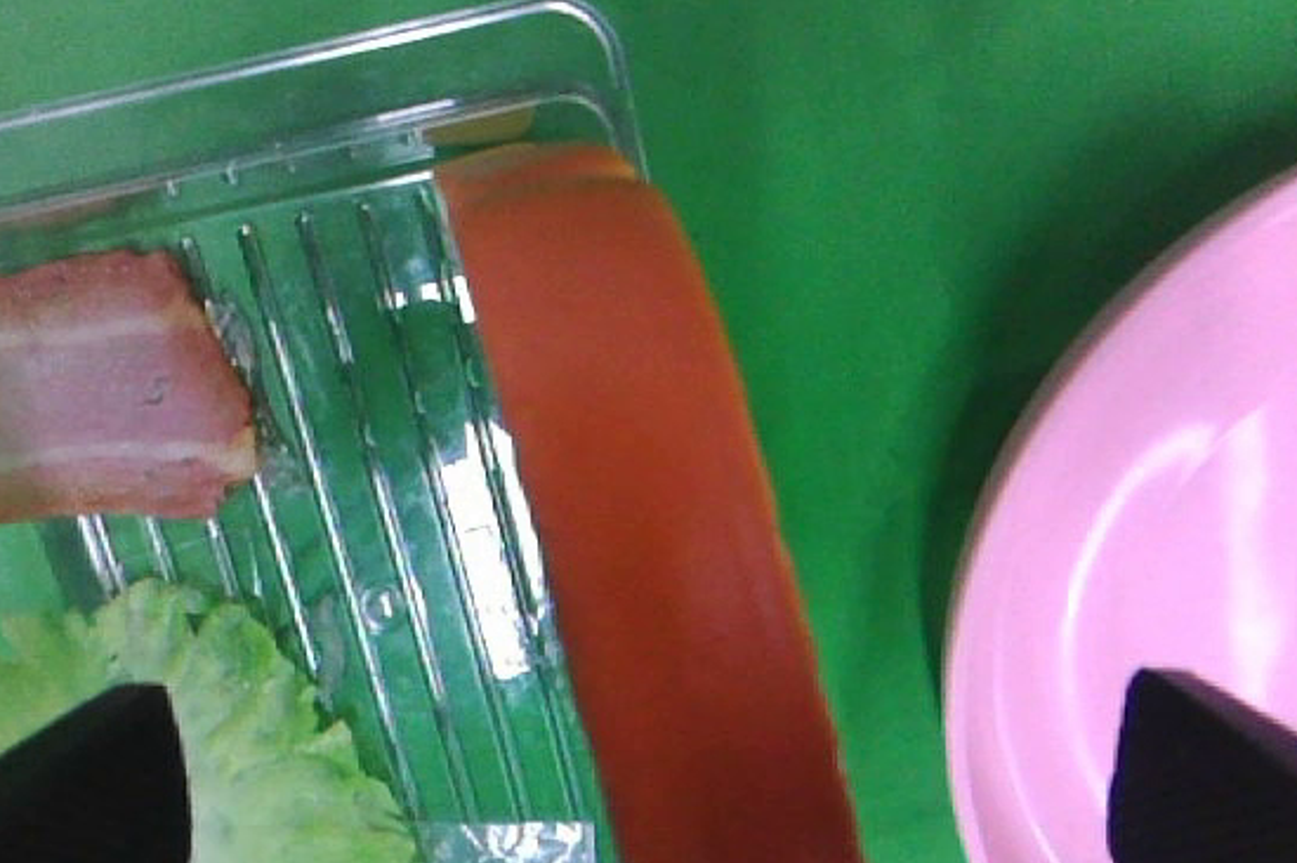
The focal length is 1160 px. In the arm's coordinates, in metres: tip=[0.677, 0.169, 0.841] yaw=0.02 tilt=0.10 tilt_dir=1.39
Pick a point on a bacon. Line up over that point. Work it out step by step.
Bacon: at (69, 385)
Going straight down, the gripper lands at: (647, 759)
Gap right in the image ≈ -0.104 m
Gap up in the image ≈ 0.015 m
Image right, in the arm's axes = (cos(yaw), sin(yaw)) = (cos(0.02), sin(0.02)) = (1.000, 0.020)
Image up, in the arm's axes = (-sin(yaw), cos(yaw)) = (-0.020, 1.000)
Move = gap right · image right + gap up · image up = -0.104 · (1.000, 0.020) + 0.015 · (-0.020, 1.000) = (-0.104, 0.013) m
New position = tip + move = (0.677, 0.169) + (-0.104, 0.013) = (0.573, 0.182) m
Distance to move = √((-0.104)² + 0.013²) = 0.105 m
Lined up before the move (within 0.02 m)? 0.105 ≥ 0.02, so no
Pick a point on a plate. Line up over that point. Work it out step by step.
Plate: at (1196, 505)
Going straight down, the gripper lands at: (647, 759)
Gap right in the image ≈ 0.109 m
Gap up in the image ≈ -0.005 m (measured parallel to the ground, though from here the point appears above the landing spot)
Image right, in the arm's axes = (cos(yaw), sin(yaw)) = (cos(0.02), sin(0.02)) = (1.000, 0.020)
Image up, in the arm's axes = (-sin(yaw), cos(yaw)) = (-0.020, 1.000)
Move = gap right · image right + gap up · image up = 0.109 · (1.000, 0.020) + (-0.005) · (-0.020, 1.000) = (0.109, -0.003) m
New position = tip + move = (0.677, 0.169) + (0.109, -0.003) = (0.786, 0.166) m
Distance to move = √(0.109² + (-0.003)²) = 0.109 m
Lined up before the move (within 0.02 m)? 0.109 ≥ 0.02, so no
